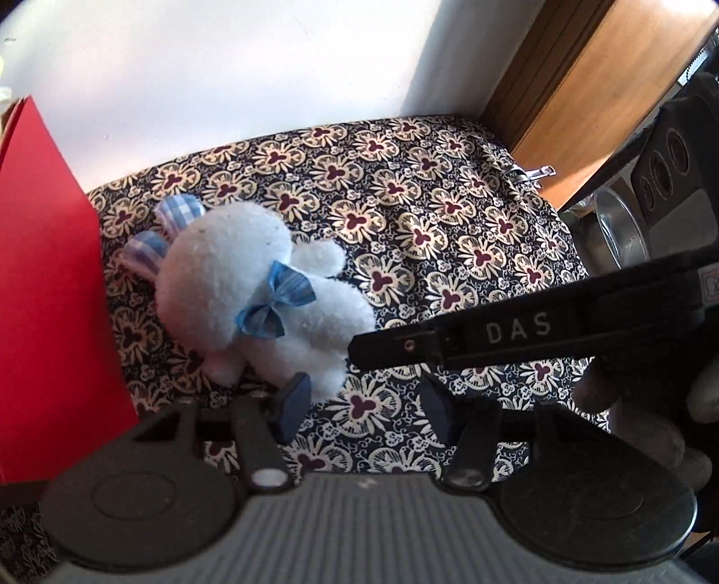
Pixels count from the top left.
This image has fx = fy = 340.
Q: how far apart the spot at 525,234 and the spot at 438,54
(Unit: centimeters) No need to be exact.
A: Just about 18 cm.
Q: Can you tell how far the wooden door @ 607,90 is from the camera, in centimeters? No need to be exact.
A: Somewhere near 24 cm.
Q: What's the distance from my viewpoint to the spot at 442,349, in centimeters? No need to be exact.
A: It's 10 cm away.
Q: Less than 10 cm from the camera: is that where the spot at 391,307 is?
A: no
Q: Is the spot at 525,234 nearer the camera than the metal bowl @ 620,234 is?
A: yes
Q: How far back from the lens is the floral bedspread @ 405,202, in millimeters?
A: The camera is 251 mm from the floral bedspread @ 405,202.
